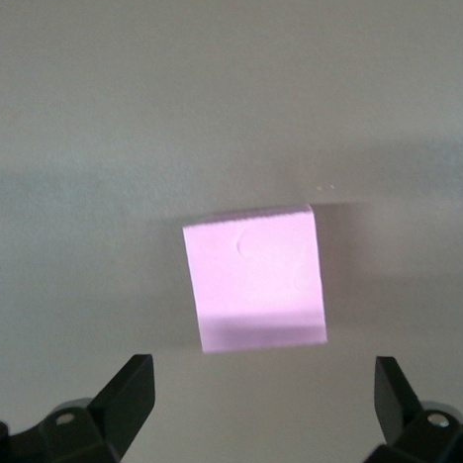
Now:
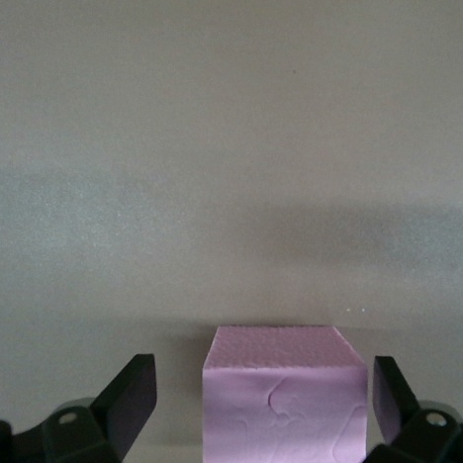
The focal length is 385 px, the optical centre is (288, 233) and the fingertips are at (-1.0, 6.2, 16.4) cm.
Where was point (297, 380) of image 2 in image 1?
[259, 229]
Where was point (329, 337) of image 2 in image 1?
[298, 207]
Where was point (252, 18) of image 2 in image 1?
out of view
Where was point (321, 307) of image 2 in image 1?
[294, 188]
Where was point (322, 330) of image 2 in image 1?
[295, 206]
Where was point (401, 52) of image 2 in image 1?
out of view
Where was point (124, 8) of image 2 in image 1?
out of view
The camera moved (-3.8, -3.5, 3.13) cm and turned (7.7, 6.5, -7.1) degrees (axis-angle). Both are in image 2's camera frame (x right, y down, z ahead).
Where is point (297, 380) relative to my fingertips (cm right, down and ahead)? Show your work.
Same point in image 1: (259, 229)
Lens distortion: small
Without the rotation = (259, 229) rotated by (-7.7, -6.5, 7.1) degrees = (212, 275)
Disparity in y = 275 - 380 = -105 px
Pixels from centre = 275 - 233 = 42 px
Depth = (focal length · move down - pixels from centre · move ahead) / disparity = (385 · (-3.5) - 42 · 3.13) / (-105) = (-1347.5 - 131.46) / (-105) = -1478.96 / (-105) = 14.1 cm
Right of the camera = (x - centre x) · depth / focal length = (297 - 288) · 14.1 / 385 = 0.3 cm
Down from the camera = (y - centre y) · depth / focal length = (380 - 233) · 14.1 / 385 = 5.4 cm
Offset = (right, down, depth) - fingertips = (0.3, 5.4, 14.1) - (-1.0, 6.2, 16.4) = (1.3, -0.8, -2.3) cm
Is that point where the fingertips would close? yes
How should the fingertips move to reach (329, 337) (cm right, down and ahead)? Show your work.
Same point in image 1: (298, 207)
Lens distortion: small
Without the rotation = (298, 207) rotated by (-7.7, -6.5, 7.1) degrees = (254, 257)
Disparity in y = 257 - 337 = -80 px
Pixels from centre = 257 - 233 = 24 px
Depth = (focal length · move down - pixels from centre · move ahead) / disparity = (385 · (-3.5) - 24 · 3.13) / (-80) = (-1347.5 - 75.12) / (-80) = -1422.62 / (-80) = 17.8 cm
Right of the camera = (x - centre x) · depth / focal length = (329 - 288) · 17.8 / 385 = 1.9 cm
Down from the camera = (y - centre y) · depth / focal length = (337 - 233) · 17.8 / 385 = 4.8 cm
Offset = (right, down, depth) - fingertips = (1.9, 4.8, 17.8) - (-1.0, 6.2, 16.4) = (2.9, -1.4, 1.4) cm
Is that point where the fingertips would close? no
